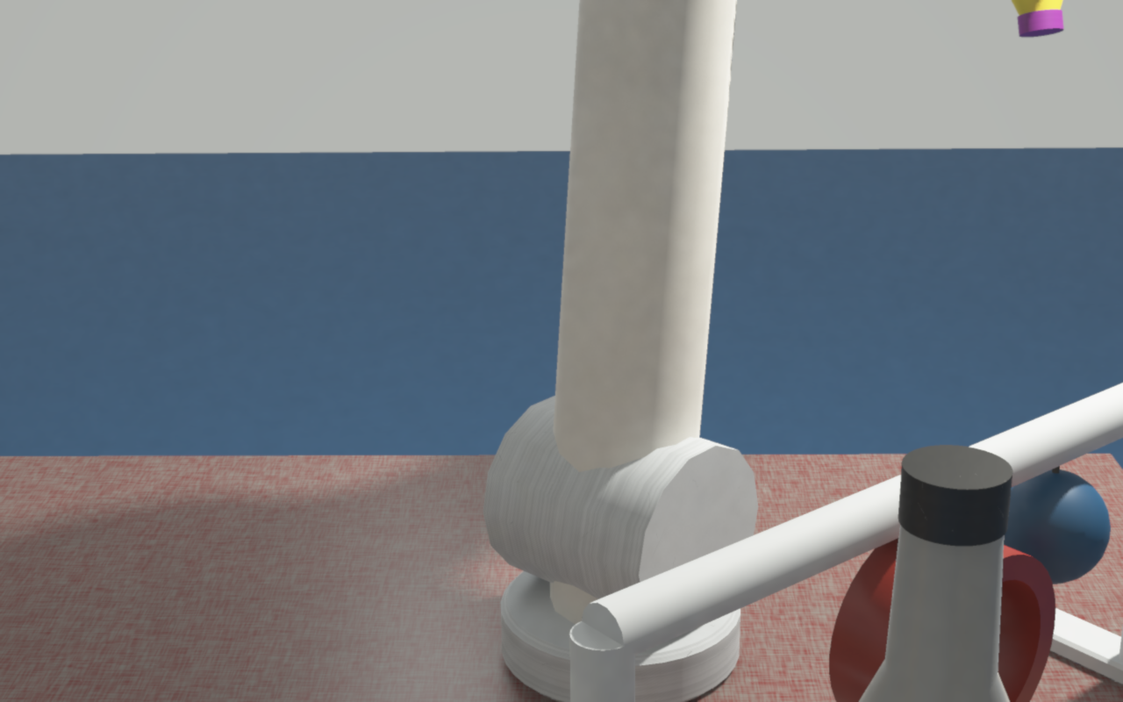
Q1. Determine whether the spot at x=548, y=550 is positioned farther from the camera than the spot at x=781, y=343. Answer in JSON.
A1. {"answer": false}

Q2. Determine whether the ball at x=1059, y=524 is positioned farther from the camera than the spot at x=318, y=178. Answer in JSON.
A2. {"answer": false}

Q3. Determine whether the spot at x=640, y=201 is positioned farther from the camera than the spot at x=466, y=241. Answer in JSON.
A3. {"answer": false}

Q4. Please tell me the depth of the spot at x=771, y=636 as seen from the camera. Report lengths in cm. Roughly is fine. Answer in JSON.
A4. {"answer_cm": 95}

